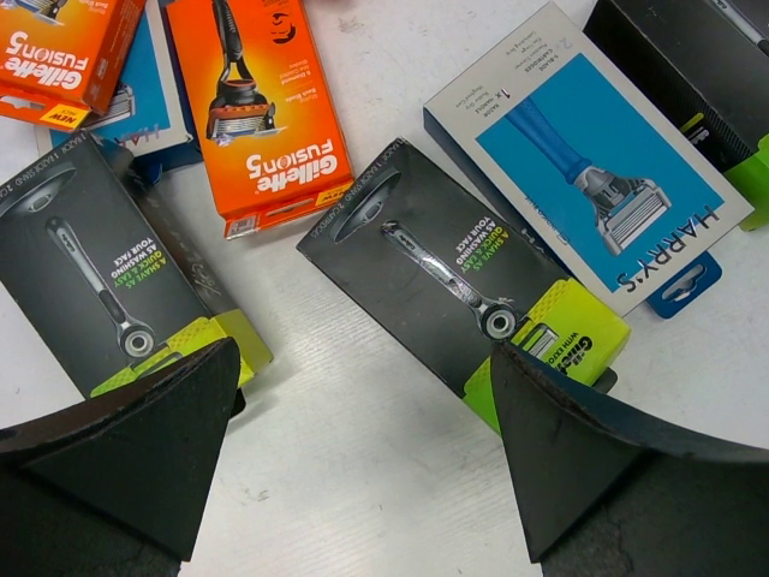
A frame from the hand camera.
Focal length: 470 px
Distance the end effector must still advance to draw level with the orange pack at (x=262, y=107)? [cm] 23.5 cm
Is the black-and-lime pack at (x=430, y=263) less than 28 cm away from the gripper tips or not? yes
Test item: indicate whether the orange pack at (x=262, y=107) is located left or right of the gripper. left
